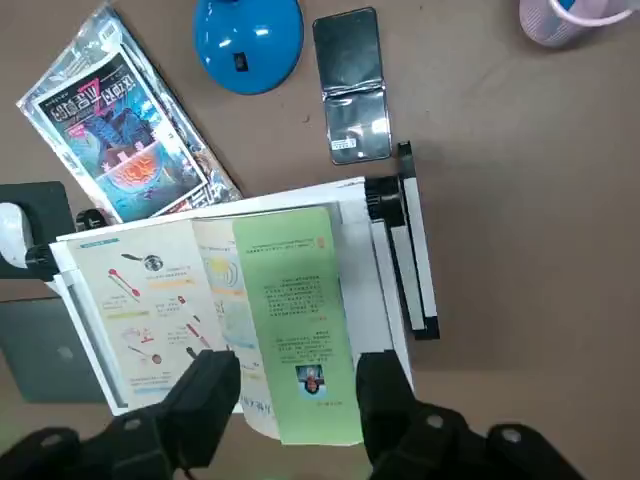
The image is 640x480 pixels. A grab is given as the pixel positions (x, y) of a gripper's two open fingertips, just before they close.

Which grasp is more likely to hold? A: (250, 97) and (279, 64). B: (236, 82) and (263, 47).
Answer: B

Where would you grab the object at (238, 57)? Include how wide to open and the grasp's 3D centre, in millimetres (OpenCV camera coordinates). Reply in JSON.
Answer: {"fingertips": [[244, 36], [253, 94]], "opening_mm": 67, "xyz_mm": [-91, -219, 472]}

